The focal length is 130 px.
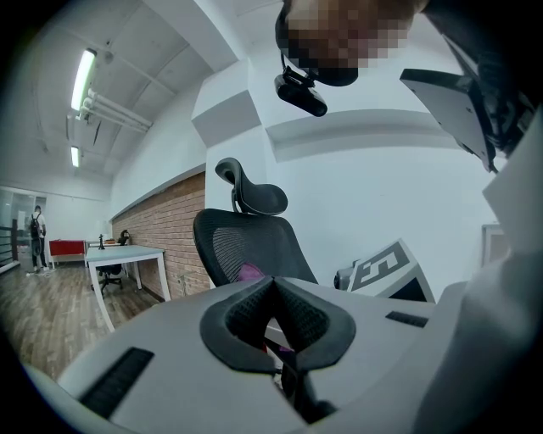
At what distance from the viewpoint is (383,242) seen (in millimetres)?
522

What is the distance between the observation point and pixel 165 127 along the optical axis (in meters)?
1.206

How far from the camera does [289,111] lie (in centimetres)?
58.1

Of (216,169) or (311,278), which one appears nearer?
(216,169)

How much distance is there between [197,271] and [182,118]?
1.601 m

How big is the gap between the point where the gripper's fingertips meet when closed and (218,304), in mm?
61

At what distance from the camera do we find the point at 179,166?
0.947m

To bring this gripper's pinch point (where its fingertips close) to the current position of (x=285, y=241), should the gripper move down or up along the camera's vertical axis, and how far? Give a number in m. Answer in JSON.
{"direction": "down", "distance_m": 0.062}

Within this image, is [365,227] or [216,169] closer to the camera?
[216,169]

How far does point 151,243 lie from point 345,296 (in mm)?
2144

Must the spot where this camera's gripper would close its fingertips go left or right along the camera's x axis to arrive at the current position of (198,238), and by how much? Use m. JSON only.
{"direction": "left", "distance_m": 0.102}

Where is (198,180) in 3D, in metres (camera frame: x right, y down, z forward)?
(-0.630, -0.306, 1.032)

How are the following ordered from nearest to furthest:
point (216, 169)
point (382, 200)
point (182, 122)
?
point (216, 169), point (382, 200), point (182, 122)

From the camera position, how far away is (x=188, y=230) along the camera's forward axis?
1070 mm

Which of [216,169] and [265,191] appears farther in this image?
[265,191]

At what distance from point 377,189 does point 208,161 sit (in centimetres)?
99.5

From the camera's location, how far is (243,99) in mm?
512

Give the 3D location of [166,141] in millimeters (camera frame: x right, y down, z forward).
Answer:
(-1174, -844, 1112)

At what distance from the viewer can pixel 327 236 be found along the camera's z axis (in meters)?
0.630

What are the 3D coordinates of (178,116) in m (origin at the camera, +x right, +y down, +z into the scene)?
(-1.063, -1.164, 1.086)

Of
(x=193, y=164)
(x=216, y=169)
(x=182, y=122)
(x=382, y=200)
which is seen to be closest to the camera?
(x=216, y=169)

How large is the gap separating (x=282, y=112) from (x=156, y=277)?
2.122 metres

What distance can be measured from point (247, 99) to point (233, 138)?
0.752ft

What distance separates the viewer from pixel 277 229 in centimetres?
53.9

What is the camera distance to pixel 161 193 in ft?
4.204

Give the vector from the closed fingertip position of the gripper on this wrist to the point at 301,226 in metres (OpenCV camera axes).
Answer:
(0.169, 0.009, 0.574)

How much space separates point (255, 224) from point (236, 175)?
18.7cm
